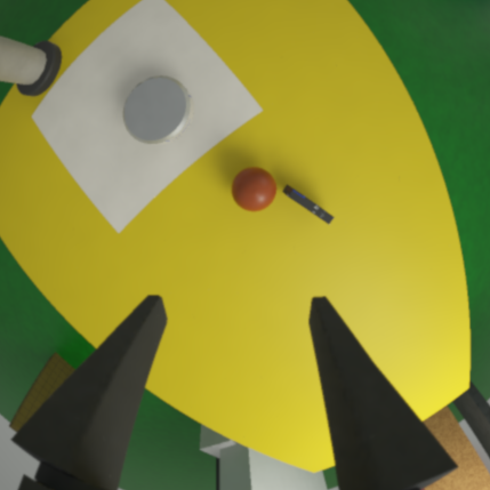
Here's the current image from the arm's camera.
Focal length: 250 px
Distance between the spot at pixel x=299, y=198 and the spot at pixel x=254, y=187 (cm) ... 5.7 cm
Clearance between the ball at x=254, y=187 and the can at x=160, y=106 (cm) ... 8.6 cm
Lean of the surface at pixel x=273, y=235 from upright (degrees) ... 90 deg
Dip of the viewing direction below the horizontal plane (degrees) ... 69 deg
